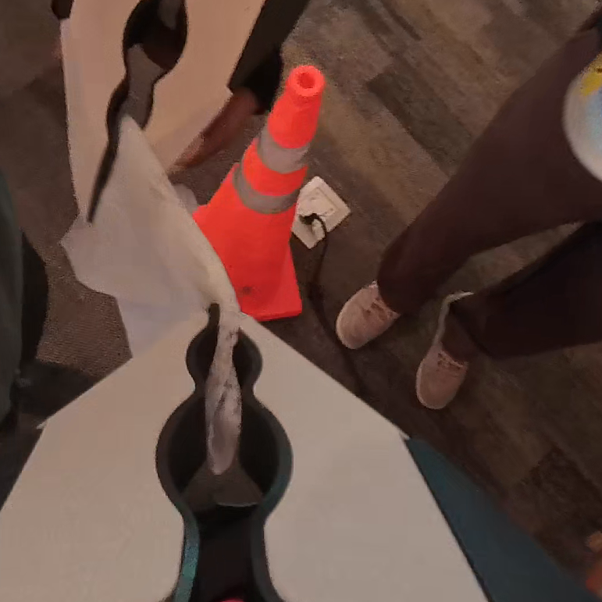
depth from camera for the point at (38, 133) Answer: 1.47 m
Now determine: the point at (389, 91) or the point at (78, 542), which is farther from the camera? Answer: the point at (389, 91)
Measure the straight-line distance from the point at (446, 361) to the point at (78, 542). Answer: 1.46 m
